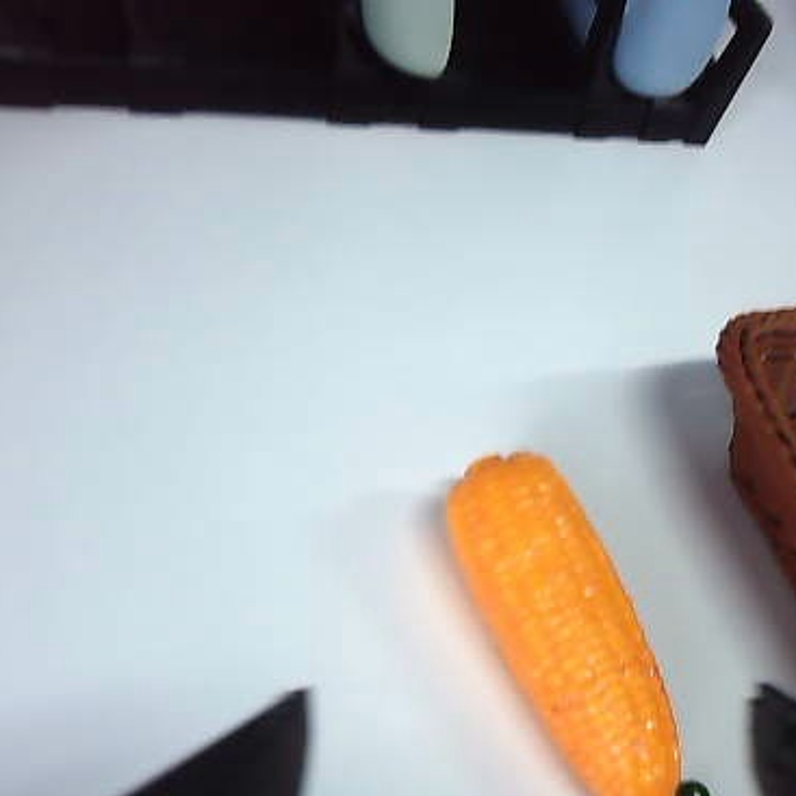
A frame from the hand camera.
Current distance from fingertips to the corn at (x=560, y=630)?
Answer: 18.8 cm.
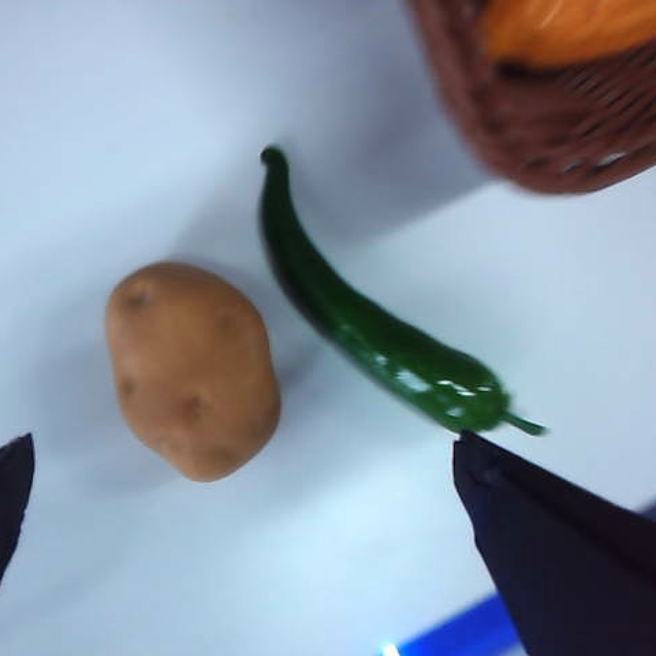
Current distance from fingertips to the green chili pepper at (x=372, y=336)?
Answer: 13.4 cm.
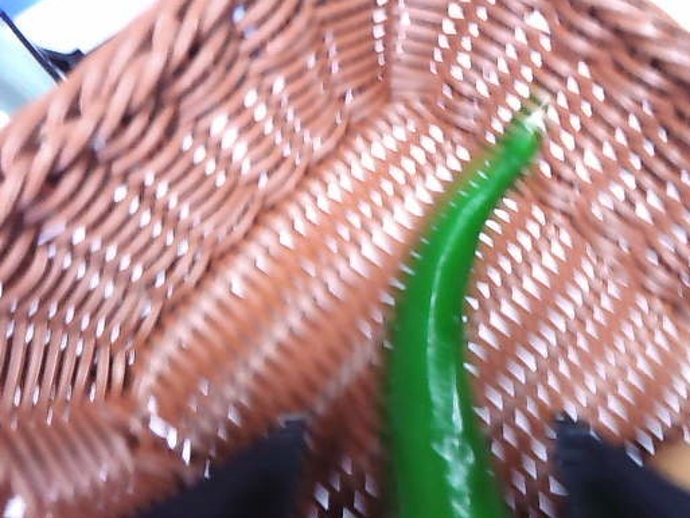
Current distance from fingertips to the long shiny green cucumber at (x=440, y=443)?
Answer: 1.0 cm.
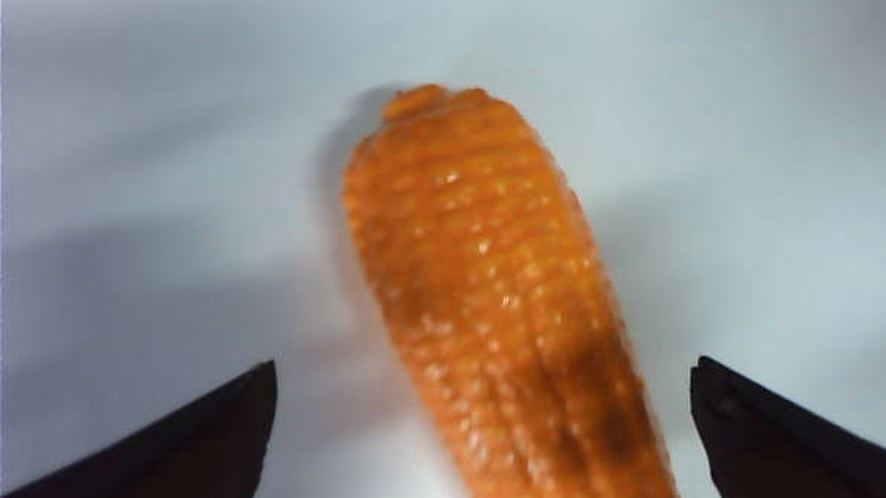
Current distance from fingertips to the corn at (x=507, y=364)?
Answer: 0.7 cm.
